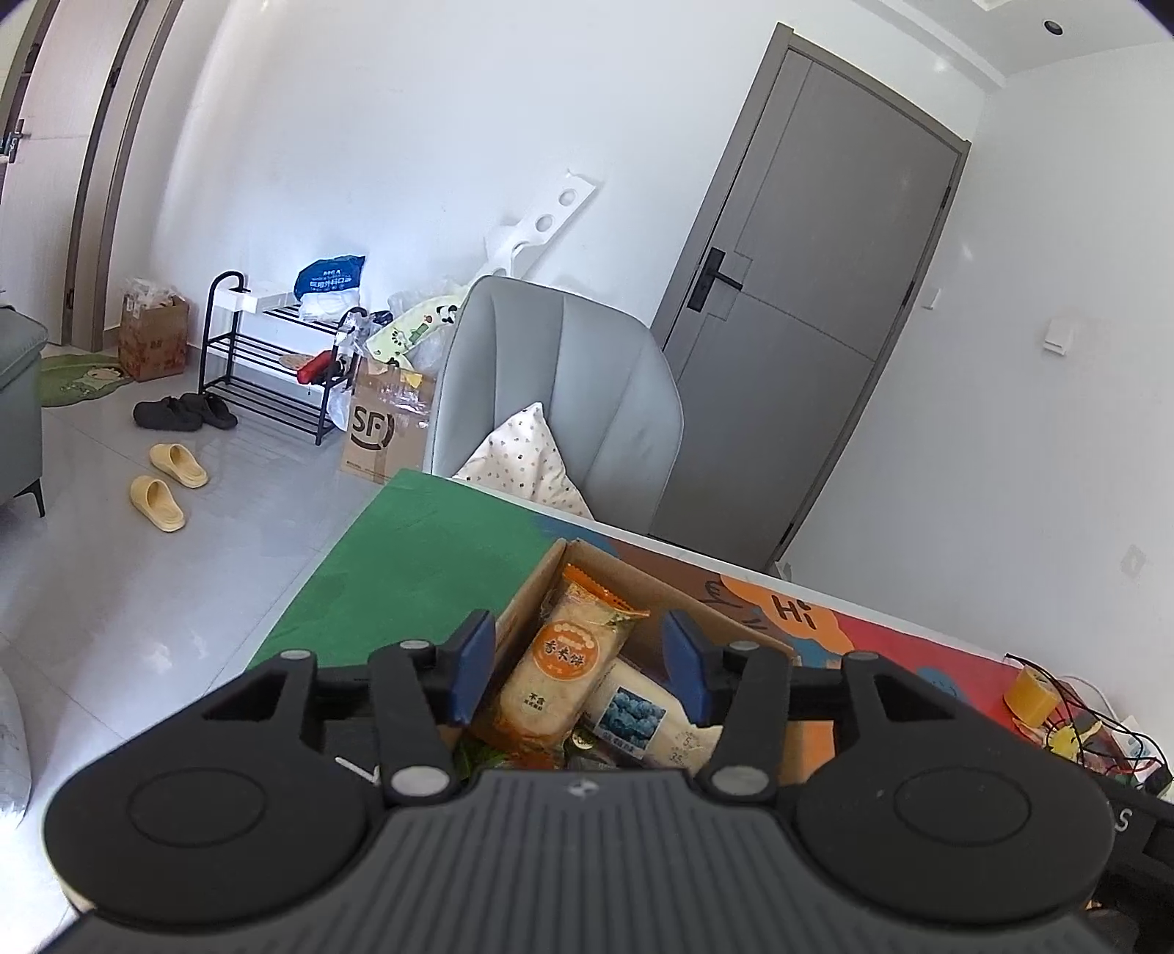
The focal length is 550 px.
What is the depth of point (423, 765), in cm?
6.3
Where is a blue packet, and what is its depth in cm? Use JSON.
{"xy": [328, 273], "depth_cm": 155.5}
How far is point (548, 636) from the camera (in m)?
0.24
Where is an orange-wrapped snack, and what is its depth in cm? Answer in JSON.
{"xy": [588, 624], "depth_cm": 24.7}
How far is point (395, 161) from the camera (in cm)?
150.7
